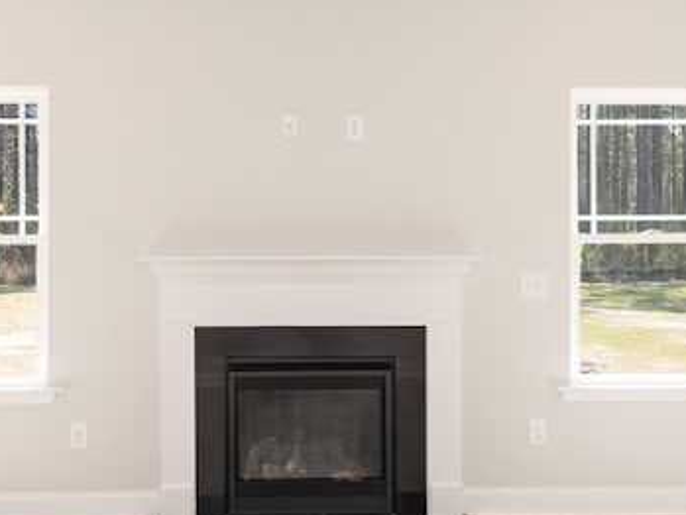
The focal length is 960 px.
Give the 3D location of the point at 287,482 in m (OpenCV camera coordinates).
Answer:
(-0.25, 1.03, 4.40)

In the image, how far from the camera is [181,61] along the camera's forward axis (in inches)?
175

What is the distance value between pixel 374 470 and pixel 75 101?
86.5 inches

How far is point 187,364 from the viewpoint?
433cm

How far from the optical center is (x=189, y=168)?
446 centimetres

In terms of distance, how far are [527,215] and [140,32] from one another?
2.00 metres

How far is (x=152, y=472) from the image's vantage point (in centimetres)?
446

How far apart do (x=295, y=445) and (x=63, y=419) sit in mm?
1084

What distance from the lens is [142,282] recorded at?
4.44m

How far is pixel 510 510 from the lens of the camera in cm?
452

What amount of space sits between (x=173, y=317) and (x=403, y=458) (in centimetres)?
123

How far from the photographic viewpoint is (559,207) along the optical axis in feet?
15.0

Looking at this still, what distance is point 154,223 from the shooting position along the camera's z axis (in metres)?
4.45

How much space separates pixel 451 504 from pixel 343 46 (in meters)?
2.16

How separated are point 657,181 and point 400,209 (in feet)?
4.20

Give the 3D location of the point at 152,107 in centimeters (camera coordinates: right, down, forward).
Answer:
(-89, -70, 445)

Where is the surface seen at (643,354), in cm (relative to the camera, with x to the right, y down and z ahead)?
(145, 47, 472)

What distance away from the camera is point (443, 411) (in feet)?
14.5
